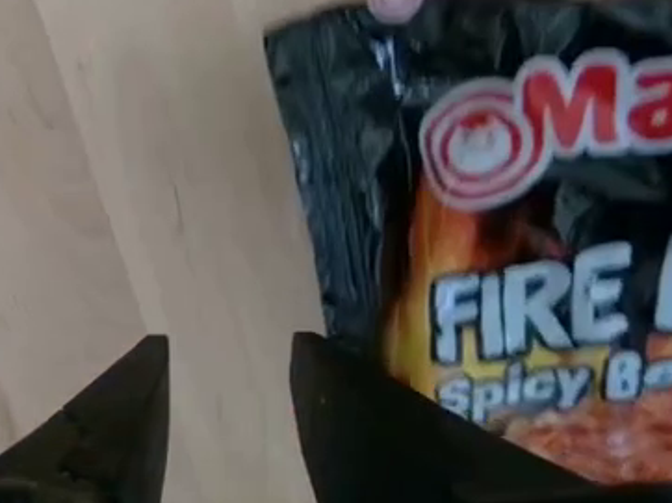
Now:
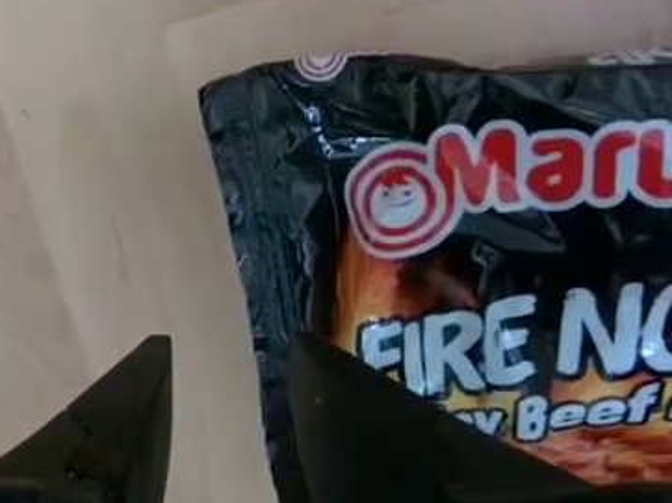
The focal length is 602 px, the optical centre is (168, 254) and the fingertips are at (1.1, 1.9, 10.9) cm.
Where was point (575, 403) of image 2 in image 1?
out of view
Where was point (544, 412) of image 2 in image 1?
[638, 370]
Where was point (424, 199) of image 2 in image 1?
[508, 144]
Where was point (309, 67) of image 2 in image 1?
[382, 5]
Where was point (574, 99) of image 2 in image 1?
out of view
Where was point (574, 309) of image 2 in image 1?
out of view
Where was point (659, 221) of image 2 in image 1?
out of view
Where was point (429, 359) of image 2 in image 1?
[509, 314]
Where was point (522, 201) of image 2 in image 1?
[621, 141]
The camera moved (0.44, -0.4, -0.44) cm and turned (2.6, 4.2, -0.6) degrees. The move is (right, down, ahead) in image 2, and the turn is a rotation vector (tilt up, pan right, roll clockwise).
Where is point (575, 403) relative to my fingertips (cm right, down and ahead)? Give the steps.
Same point in image 1: out of view, so can't triangulate
Depth ≈ 11.1 cm
Right of the camera = (x − centre x) × depth ÷ focal length = (575 − 168) × 11.1 ÷ 602 = 7.5 cm
Down from the camera = (y − centre y) × depth ÷ focal length = (403 − 254) × 11.1 ÷ 602 = 2.7 cm
Offset = (right, down, depth) − fingertips = (7.5, 2.7, 11.1) − (1.1, 1.9, 10.9) = (6.4, 0.8, 0.2) cm
Between the fingers? no
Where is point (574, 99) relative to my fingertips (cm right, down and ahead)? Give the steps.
Same point in image 1: out of view, so can't triangulate
Depth ≈ 10.0 cm
Right of the camera = (x − centre x) × depth ÷ focal length = (574 − 168) × 10.0 ÷ 602 = 6.7 cm
Down from the camera = (y − centre y) × depth ÷ focal length = (99 − 254) × 10.0 ÷ 602 = -2.6 cm
Offset = (right, down, depth) − fingertips = (6.7, -2.6, 10.0) − (1.1, 1.9, 10.9) = (5.6, -4.5, -0.9) cm
Between the fingers? no
